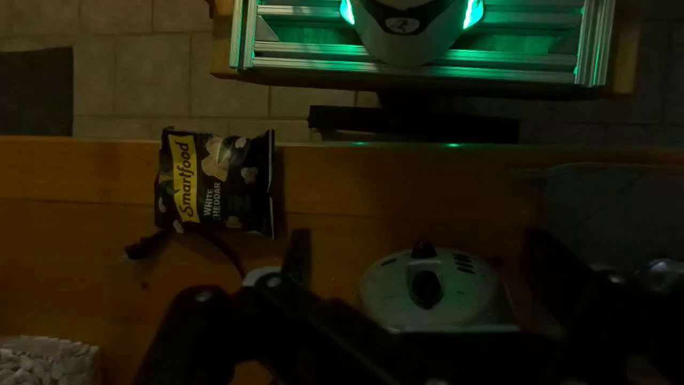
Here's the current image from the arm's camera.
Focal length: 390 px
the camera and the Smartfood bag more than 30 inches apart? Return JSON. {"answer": false}
